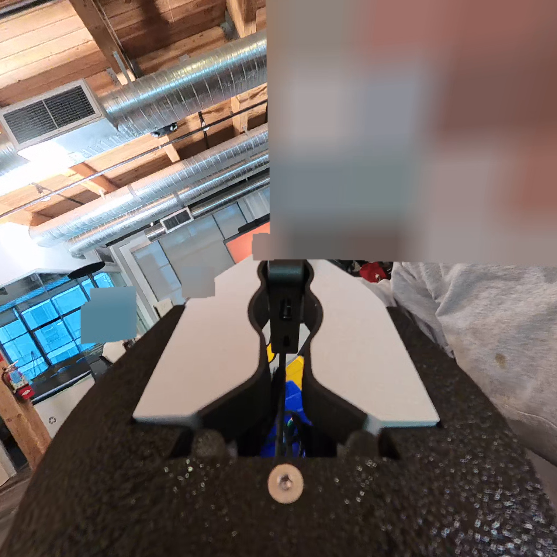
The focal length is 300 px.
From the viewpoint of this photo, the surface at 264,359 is 0.08 metres away.
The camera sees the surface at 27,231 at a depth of 4.57 metres.
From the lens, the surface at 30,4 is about 1.66 metres away.
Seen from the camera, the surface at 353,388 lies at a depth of 0.07 metres.
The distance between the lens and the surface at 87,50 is 2.71 metres.
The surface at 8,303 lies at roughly 4.84 metres from the camera.
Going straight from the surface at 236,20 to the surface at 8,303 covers 5.25 metres.
